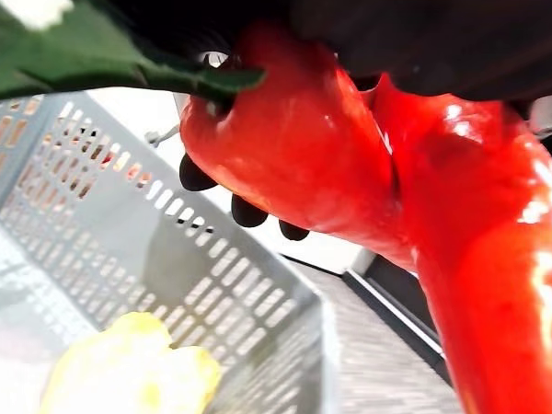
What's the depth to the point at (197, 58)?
Somewhere near 2.8 inches.
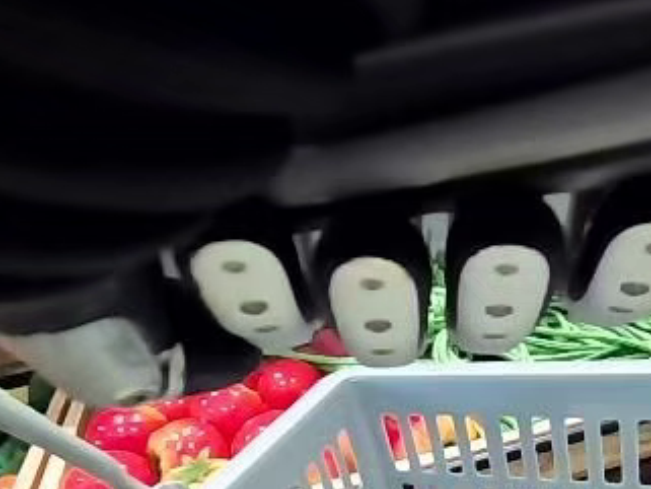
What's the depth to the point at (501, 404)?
Somewhere near 11.1 inches.
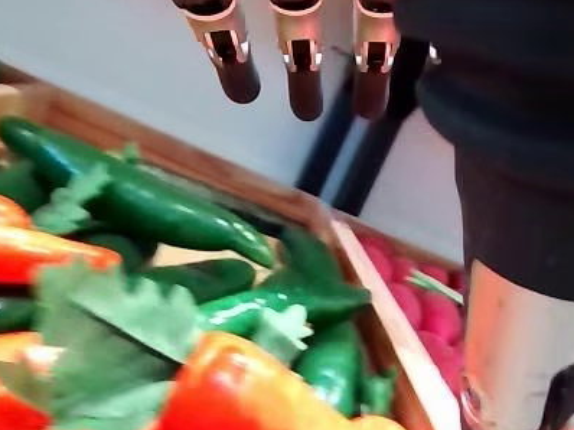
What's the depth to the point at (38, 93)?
Somewhere near 19.9 inches.
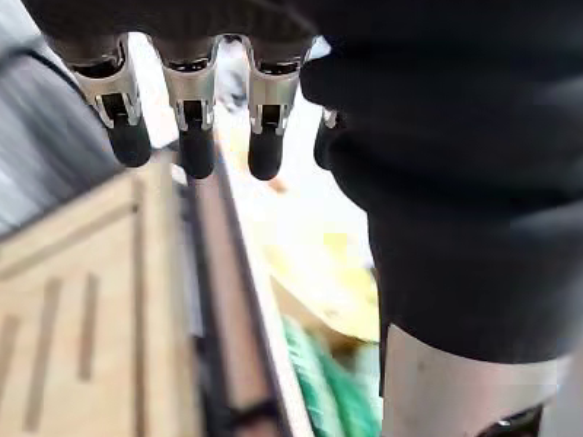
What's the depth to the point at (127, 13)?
Somewhere near 3.1 inches.
